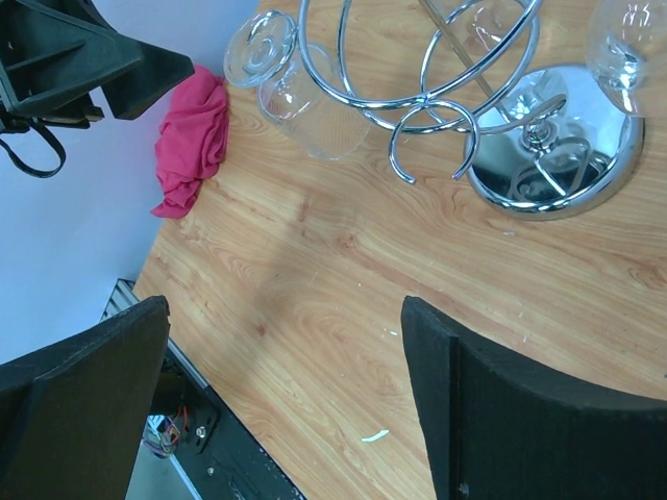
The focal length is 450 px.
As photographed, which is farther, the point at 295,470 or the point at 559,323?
the point at 295,470

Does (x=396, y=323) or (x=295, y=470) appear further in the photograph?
(x=295, y=470)

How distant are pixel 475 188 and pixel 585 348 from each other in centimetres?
16.9

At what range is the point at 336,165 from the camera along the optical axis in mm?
581

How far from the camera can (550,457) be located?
6.3 centimetres

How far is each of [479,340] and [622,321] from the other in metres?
0.322

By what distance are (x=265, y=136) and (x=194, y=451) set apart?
0.468 m

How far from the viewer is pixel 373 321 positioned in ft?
1.622

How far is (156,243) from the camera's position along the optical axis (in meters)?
0.799

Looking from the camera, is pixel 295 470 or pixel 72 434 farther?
pixel 295 470

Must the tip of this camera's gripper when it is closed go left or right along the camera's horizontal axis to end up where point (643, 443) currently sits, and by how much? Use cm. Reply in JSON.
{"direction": "right", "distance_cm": 4.9}

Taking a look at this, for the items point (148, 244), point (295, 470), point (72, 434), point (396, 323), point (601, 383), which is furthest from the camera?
point (148, 244)

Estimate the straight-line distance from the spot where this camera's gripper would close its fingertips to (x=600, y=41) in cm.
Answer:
27.5

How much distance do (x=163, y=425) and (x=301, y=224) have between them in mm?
376

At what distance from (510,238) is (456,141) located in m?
0.123

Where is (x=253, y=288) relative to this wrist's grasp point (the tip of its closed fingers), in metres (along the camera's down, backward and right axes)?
(0.034, -0.472, -0.095)

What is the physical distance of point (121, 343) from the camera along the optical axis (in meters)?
0.106

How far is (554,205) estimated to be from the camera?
1.293 ft

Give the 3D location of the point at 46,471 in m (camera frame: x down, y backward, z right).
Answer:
(0.039, -0.075, -0.051)

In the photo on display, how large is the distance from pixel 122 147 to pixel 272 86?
1.879 ft

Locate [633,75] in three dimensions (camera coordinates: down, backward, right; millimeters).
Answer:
(-110, -292, 187)

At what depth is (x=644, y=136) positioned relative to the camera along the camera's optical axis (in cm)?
38.2

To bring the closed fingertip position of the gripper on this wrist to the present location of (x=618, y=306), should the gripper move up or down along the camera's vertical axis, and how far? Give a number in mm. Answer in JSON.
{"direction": "down", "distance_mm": 26}

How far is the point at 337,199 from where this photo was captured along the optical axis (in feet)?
1.854

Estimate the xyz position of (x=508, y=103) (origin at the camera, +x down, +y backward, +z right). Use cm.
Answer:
(-13.9, -43.7, 16.5)

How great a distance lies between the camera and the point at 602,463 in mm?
55

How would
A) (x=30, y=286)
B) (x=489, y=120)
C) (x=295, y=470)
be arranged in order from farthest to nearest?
(x=30, y=286) > (x=295, y=470) > (x=489, y=120)
